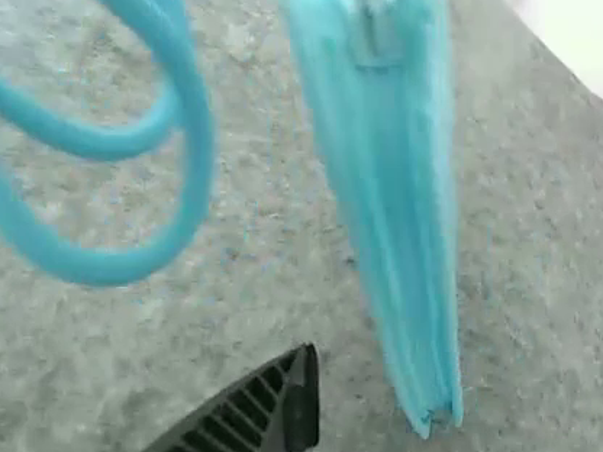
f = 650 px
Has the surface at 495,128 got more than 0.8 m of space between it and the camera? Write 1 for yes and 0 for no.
0
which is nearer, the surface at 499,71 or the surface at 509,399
I'd say the surface at 509,399.
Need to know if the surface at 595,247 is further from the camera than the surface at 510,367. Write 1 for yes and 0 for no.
1
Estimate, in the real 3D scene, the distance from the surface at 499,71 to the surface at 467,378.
Best guess: 0.198 m.
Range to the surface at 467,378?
It's roughly 0.279 m from the lens.
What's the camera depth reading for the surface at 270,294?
It's roughly 0.282 m from the lens.
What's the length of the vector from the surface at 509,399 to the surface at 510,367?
About 0.015 m apart.
